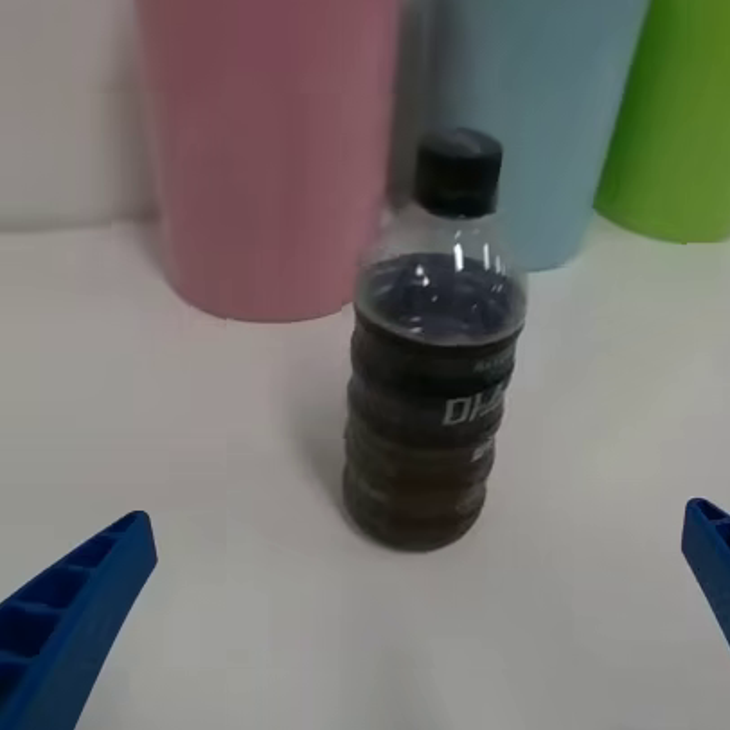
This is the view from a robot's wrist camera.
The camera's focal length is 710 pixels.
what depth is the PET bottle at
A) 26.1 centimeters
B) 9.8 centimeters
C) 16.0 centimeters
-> A
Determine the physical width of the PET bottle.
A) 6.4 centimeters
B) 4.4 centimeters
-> A
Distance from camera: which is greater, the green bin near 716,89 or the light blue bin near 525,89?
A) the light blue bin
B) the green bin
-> B
